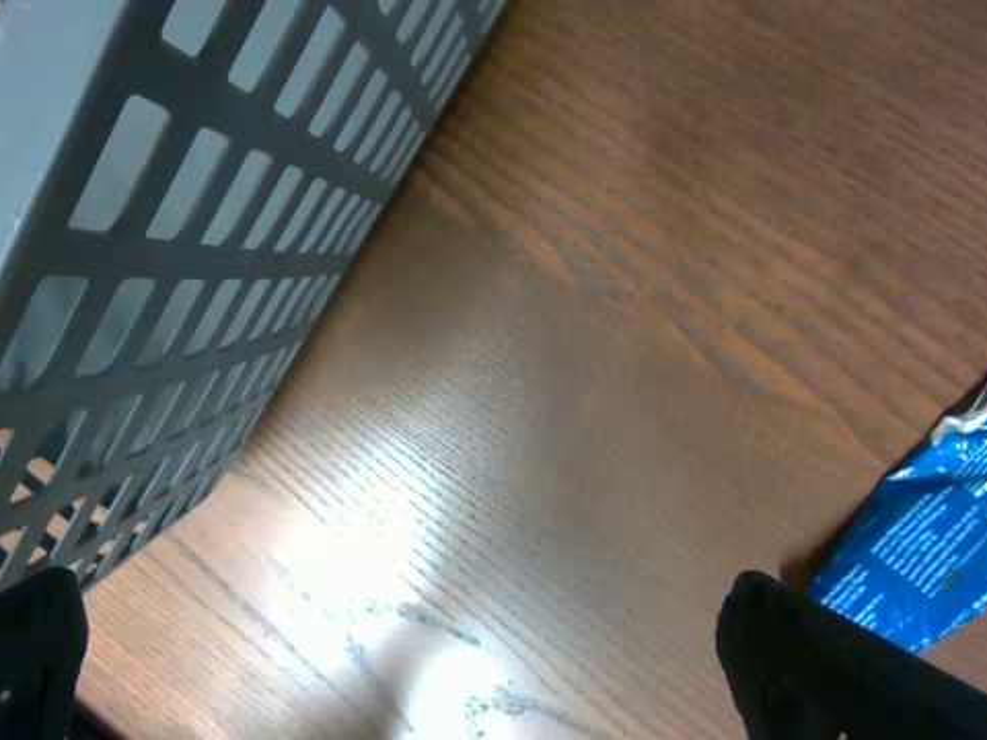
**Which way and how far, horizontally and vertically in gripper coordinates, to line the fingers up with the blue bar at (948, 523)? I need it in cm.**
Move the gripper 23.0 cm right and 10.6 cm down.

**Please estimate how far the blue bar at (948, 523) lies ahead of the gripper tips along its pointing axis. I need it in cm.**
Looks like 14.9 cm.

